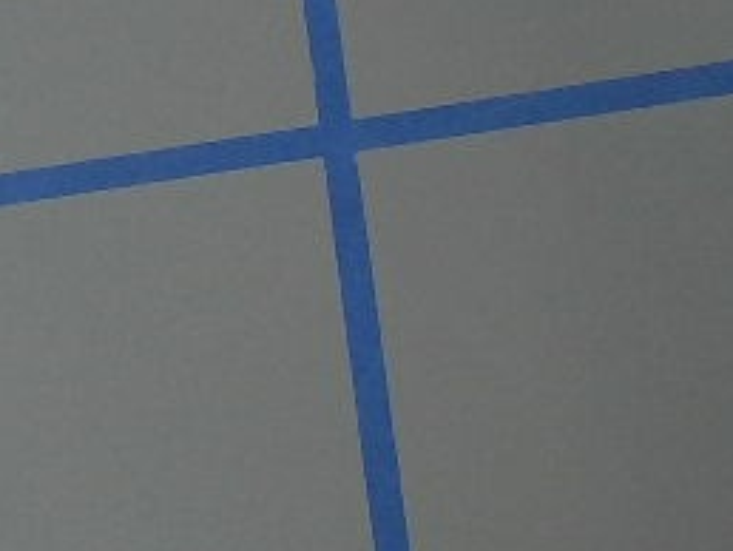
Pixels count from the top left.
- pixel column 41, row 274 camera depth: 0.40 m
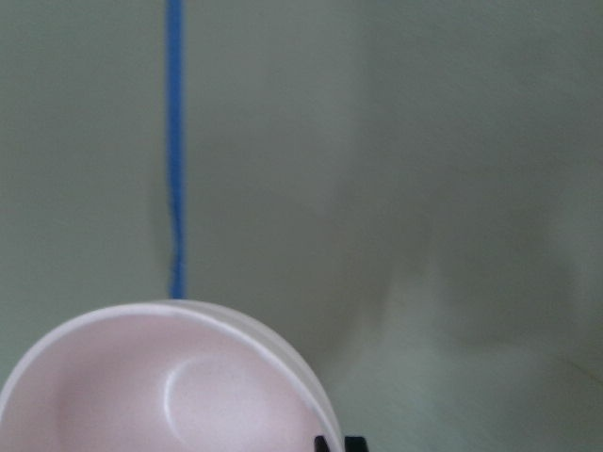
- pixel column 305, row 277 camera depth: 0.21 m
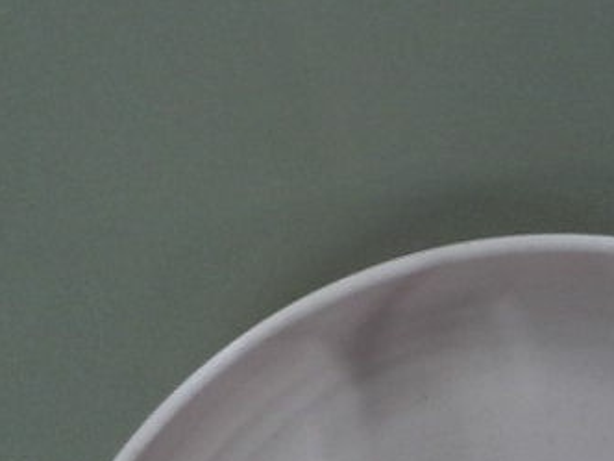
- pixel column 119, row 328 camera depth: 0.19 m
